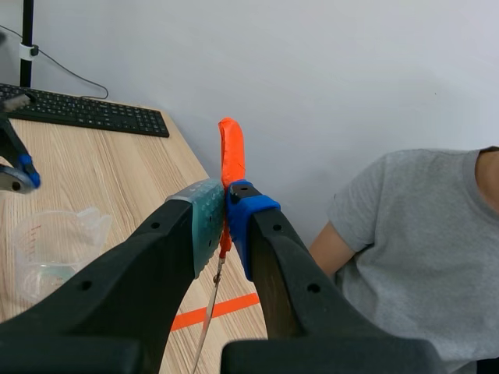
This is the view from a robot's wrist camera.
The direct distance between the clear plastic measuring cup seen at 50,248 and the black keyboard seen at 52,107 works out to forty-two centimetres.
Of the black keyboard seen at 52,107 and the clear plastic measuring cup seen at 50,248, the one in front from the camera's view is the clear plastic measuring cup.
